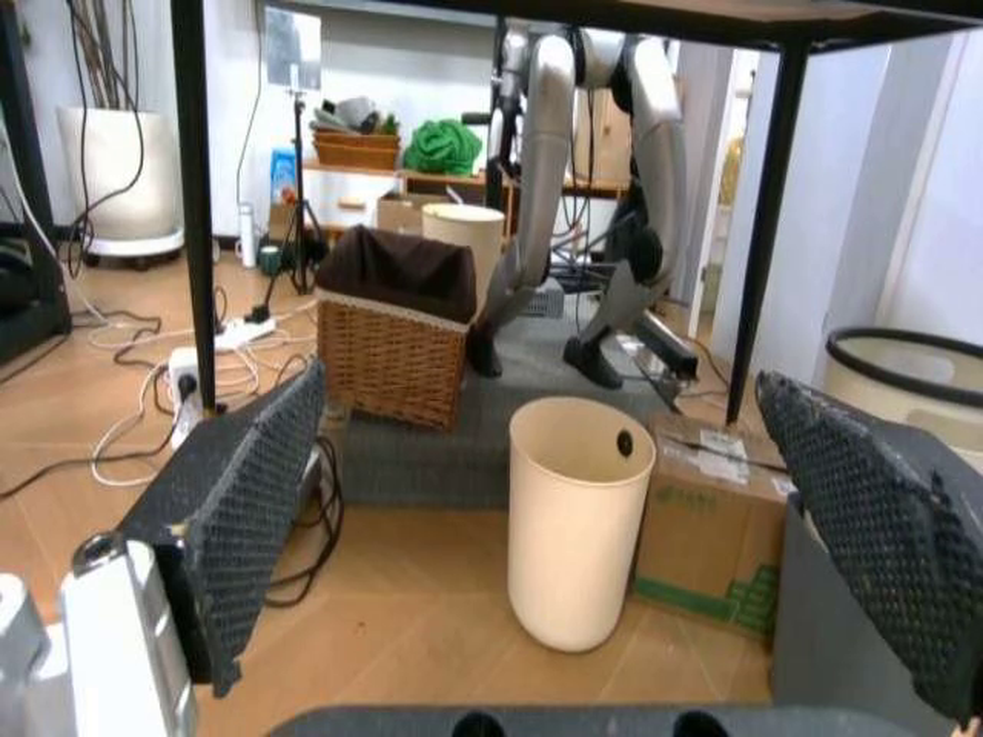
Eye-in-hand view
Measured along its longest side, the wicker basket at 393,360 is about 11.3 inches.
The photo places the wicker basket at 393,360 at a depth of 39.7 inches.
